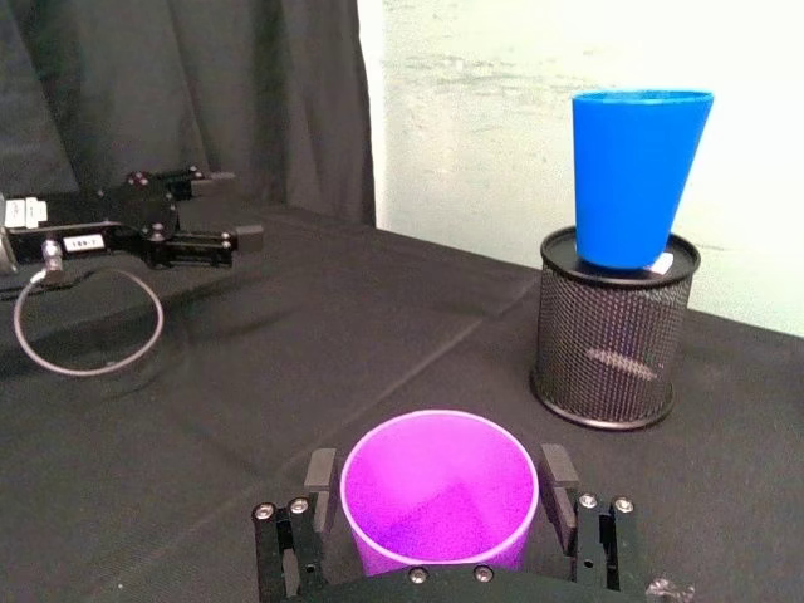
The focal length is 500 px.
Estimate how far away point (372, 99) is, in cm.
93.9
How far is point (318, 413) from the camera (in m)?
0.317
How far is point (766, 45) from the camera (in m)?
0.543
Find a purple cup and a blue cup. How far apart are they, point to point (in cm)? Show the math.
Purple cup: at (440, 486), depth: about 17.2 cm
Blue cup: at (635, 138), depth: about 21.7 cm
Offset across the image: about 16.3 cm
Depth offset = 21.7 - 17.2 = 4.5 cm
Distance = sqrt(offset across the image^2 + depth offset^2) = sqrt(16.3^2 + 4.5^2) = 16.9 cm
